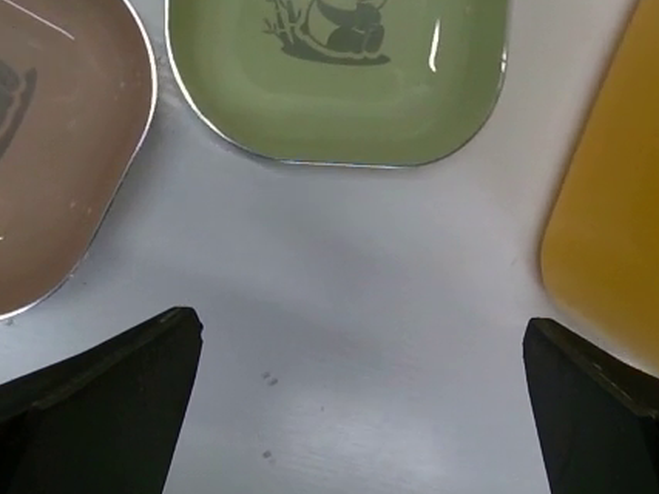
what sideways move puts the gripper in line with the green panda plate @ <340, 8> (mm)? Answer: Left by 15 millimeters.
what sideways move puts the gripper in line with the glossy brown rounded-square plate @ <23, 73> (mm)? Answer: Left by 136 millimeters.
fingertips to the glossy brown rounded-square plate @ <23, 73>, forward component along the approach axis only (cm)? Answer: About 12.3 centimeters.
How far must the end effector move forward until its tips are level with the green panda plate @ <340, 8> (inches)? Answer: About 7.0 inches.
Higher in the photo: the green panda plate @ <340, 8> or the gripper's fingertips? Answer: The green panda plate @ <340, 8>.
